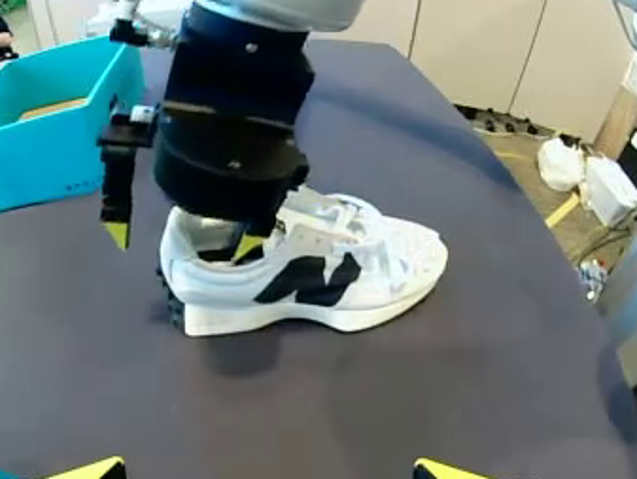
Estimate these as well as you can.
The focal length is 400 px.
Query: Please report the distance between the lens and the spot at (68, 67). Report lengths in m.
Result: ~0.663 metres
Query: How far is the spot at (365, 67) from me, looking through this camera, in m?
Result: ~0.916 metres
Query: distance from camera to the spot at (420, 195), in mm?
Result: ~561 millimetres
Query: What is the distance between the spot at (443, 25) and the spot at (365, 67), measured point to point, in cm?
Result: ~156.2 centimetres
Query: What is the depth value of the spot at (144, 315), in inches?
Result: ~14.8 inches
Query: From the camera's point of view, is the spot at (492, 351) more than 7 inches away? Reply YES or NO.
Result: YES
